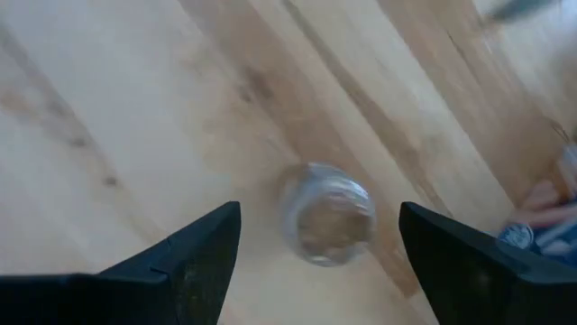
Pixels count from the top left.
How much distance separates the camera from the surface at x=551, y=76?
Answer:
0.171 meters
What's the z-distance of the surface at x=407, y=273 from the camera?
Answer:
0.180 meters
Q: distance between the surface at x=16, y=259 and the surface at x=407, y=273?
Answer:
0.229 meters
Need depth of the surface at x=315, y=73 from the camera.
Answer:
0.164 meters
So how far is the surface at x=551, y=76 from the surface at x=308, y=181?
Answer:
0.156 meters
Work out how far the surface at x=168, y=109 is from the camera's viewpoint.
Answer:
0.161 meters
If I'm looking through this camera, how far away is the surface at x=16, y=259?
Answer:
0.166 meters
